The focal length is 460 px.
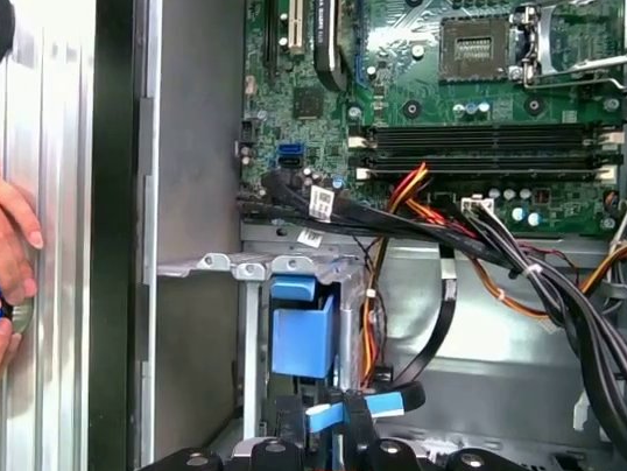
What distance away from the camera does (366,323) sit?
0.26 m

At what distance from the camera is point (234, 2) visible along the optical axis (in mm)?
315

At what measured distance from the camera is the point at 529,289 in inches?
12.21

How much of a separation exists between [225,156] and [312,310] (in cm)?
15.9

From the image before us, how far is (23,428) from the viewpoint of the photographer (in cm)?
39.7

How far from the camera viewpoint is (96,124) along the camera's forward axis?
18.2cm

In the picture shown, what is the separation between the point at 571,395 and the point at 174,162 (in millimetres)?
290

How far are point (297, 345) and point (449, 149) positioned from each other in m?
0.18

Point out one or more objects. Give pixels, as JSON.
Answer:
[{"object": "black disk wire", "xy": [438, 329]}]

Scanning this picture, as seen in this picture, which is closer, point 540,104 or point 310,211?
point 310,211

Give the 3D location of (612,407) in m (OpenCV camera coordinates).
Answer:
(0.122, 0.070, 0.193)

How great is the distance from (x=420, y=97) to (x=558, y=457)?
251 millimetres

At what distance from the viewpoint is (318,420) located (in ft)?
0.49

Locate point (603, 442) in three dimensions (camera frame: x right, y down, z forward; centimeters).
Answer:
(18.7, 13.4, 30.7)

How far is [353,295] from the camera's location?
8.69 inches

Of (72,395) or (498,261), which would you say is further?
(72,395)

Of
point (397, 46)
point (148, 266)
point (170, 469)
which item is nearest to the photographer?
point (170, 469)

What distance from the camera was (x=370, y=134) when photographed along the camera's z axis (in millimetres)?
300
